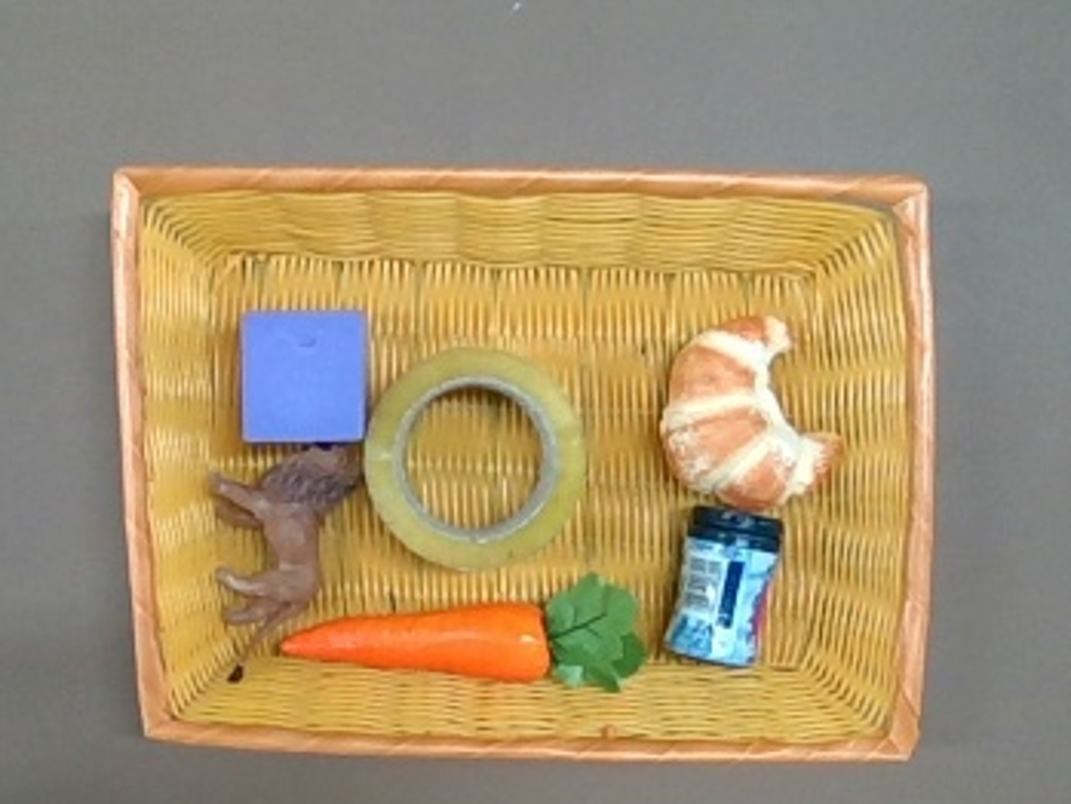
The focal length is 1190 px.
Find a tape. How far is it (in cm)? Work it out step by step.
Position in the image: (486, 369)
Endpoints: (376, 508), (573, 409)
Size in the image = sqrt((573 - 376)**2 + (508 - 409)**2) = 220 px
Real size ~ 11.4 cm
Depth = focal length * real size / size in the image = 1190 * 11.4 / 220 = 61.7 cm
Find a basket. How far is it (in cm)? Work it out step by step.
Position in the image: (590, 274)
Endpoints: (124, 464), (931, 464)
Size in the image = 931 - 124 = 807 px
Real size ~ 39.4 cm
Depth = focal length * real size / size in the image = 1190 * 39.4 / 807 = 58.1 cm
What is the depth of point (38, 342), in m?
0.639
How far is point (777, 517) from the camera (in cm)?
63.6
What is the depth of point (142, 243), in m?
0.571
